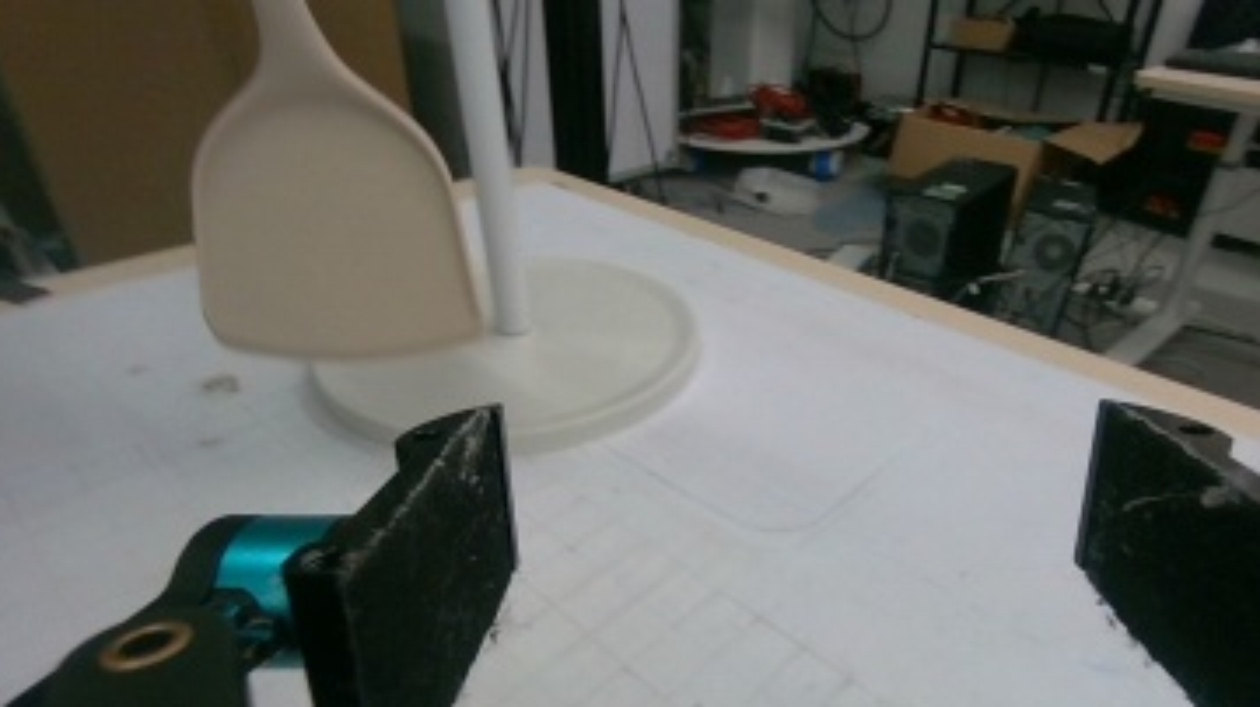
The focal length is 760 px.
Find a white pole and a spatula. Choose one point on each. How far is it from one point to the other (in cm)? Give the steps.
White pole: pixel (488, 134), depth ≈ 36.3 cm
Spatula: pixel (334, 264), depth ≈ 28.8 cm
Gap across the image ≈ 8.5 cm
Depth gap = 36.3 − 28.8 = 7.5 cm
Distance = √(gap across the image² + depth gap²) = √(8.5² + 7.5²) = 11.3 cm
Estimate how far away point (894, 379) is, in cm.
41.7
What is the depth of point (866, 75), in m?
3.172
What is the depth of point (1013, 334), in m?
0.496
